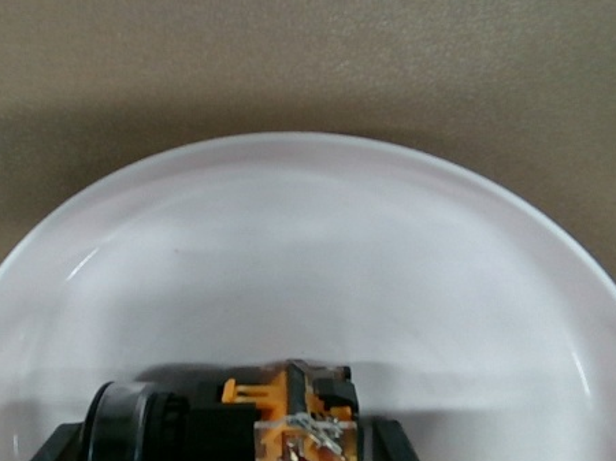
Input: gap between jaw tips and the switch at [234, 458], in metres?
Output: Something like 0.035 metres.
